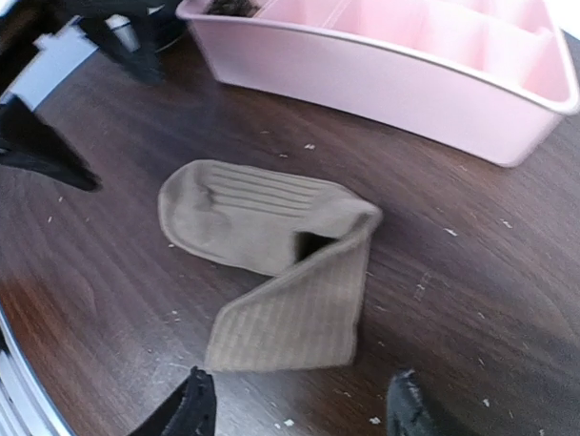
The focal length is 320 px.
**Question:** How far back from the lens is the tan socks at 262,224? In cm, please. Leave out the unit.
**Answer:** 21.6

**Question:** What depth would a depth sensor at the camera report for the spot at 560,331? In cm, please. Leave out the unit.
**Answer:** 16.1

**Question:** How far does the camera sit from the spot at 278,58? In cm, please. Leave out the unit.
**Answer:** 21.9

